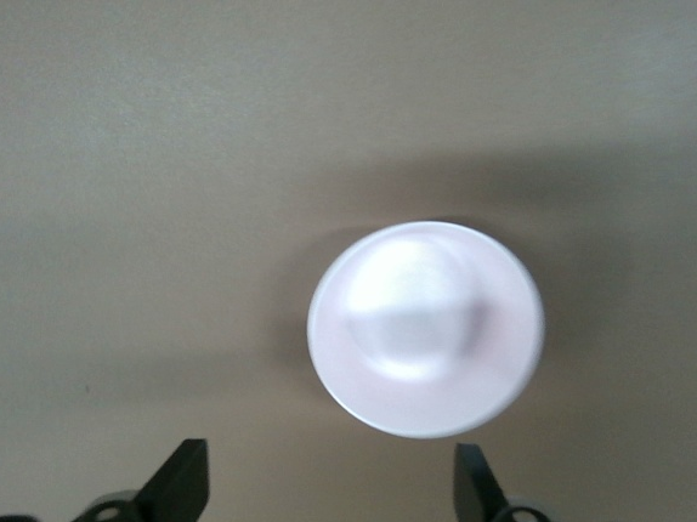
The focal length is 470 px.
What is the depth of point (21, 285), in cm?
28.2
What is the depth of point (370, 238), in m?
0.258
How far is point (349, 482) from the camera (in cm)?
32.1
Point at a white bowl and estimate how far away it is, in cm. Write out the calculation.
Position in the image: (425, 315)
Endpoints: (345, 408), (506, 248)
Size in pixels = sqrt((506 - 345)**2 + (408 - 248)**2) = 227 px
Real size ~ 12.2 cm
Depth = focal length * real size / size in pixels = 470 * 12.2 / 227 = 25.3 cm
